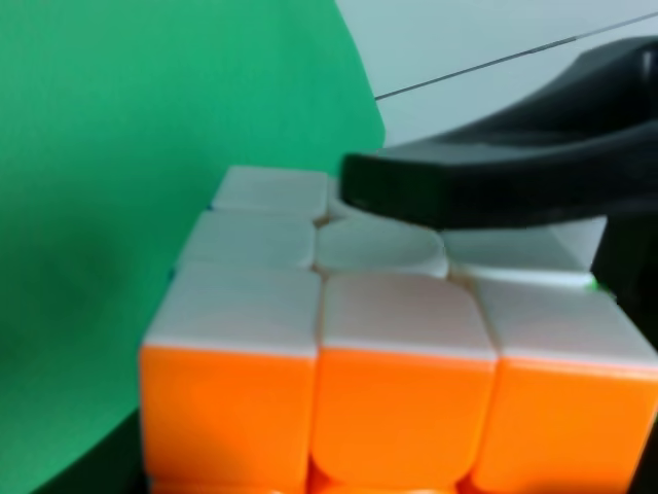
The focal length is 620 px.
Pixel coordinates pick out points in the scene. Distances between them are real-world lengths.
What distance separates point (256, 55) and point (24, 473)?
1.155 ft

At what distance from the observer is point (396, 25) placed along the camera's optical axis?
2.474ft

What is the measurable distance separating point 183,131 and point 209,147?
2.6cm

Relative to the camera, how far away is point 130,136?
0.38m

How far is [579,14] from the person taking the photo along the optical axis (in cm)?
69.1

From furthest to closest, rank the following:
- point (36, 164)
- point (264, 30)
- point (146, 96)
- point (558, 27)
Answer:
1. point (558, 27)
2. point (264, 30)
3. point (146, 96)
4. point (36, 164)

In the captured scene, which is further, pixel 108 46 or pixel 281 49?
pixel 281 49

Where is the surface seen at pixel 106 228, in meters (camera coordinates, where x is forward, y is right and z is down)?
(0.350, -0.123, -0.008)

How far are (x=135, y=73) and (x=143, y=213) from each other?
0.288 ft

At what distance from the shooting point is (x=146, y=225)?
1.234 ft

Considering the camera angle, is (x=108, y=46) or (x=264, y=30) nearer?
(x=108, y=46)

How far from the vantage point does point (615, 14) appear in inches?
26.92

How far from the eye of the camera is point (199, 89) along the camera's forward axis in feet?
1.45

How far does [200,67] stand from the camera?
17.55 inches

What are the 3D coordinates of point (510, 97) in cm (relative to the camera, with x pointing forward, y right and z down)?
(74.9, 21.7, -17.4)

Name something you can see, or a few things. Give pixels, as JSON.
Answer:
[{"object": "cube", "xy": [391, 391]}]

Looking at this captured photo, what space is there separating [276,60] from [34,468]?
1.212ft

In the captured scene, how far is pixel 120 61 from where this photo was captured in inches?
14.93
